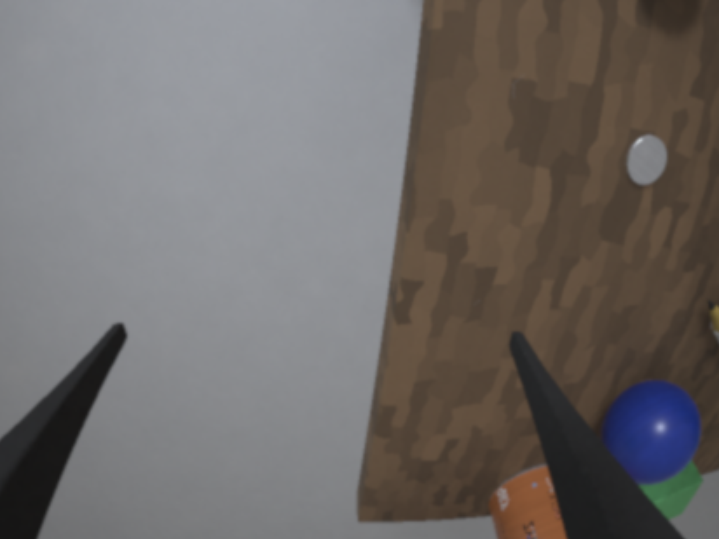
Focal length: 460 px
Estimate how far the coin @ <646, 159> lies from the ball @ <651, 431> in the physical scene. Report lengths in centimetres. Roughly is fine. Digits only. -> 15
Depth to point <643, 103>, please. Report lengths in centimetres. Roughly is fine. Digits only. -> 17
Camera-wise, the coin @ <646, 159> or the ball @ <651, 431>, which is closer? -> coin
